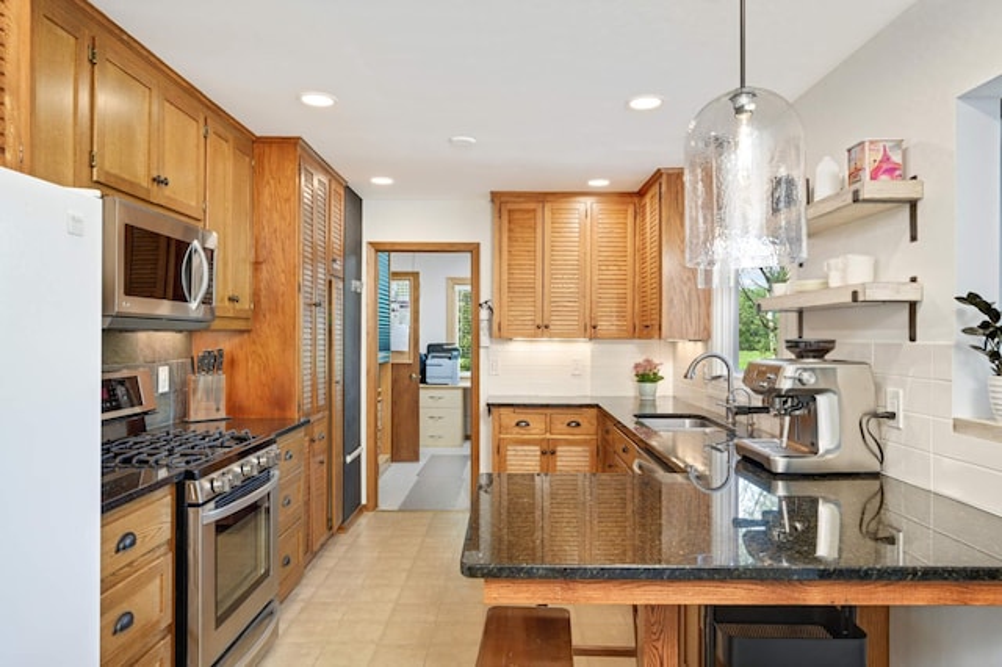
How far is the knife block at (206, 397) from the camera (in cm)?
299.4
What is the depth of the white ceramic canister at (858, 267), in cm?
195.6
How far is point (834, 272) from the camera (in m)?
2.01
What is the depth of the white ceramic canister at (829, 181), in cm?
209.4
